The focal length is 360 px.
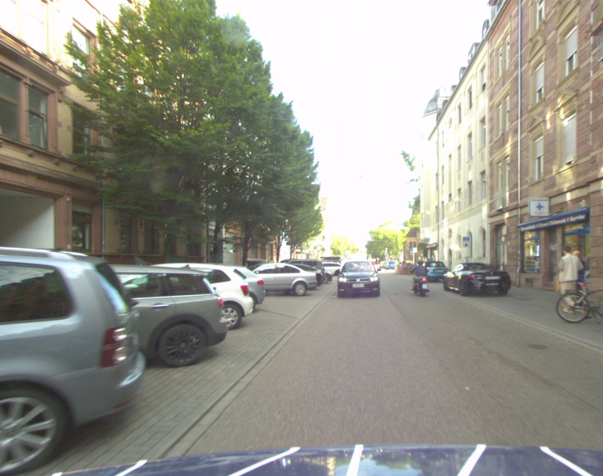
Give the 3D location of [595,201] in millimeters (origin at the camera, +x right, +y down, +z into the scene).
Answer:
(9964, -1259, 10816)

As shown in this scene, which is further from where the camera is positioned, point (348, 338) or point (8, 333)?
point (348, 338)

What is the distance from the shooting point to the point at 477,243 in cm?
2367

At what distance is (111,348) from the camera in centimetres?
320

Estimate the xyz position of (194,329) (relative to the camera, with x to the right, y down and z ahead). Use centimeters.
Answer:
(-147, 133, 544)

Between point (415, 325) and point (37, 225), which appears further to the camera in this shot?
point (37, 225)

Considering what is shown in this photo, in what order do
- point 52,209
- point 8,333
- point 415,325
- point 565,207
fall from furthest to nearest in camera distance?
point 52,209 → point 565,207 → point 415,325 → point 8,333

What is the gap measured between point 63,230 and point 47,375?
15254mm

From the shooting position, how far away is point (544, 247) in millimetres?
14446

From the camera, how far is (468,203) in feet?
86.1

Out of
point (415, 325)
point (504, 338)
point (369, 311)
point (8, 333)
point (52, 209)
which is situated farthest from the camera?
point (52, 209)

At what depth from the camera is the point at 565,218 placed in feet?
41.3

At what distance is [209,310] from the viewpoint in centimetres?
569

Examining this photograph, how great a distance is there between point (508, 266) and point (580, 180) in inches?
278

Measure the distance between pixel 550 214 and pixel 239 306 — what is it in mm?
13434

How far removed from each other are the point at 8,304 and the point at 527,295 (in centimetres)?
1560

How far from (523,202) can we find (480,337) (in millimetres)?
12821

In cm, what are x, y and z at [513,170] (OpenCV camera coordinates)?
(1125, -355, 1767)

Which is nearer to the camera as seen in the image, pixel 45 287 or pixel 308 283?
pixel 45 287

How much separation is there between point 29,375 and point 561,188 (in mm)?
16376

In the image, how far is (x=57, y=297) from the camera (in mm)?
3105

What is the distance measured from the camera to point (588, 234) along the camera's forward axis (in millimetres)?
11436

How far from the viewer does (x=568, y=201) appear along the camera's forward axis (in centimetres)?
1267
